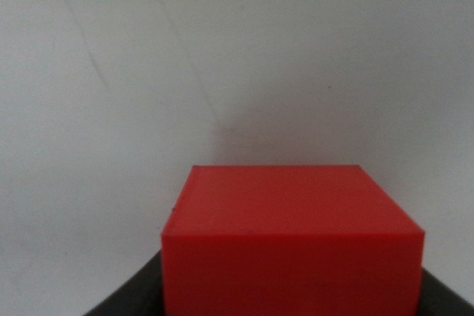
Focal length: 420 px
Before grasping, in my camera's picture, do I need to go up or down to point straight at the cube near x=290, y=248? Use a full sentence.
For the fingers to point right at the cube near x=290, y=248, the wrist-cam view says move up.
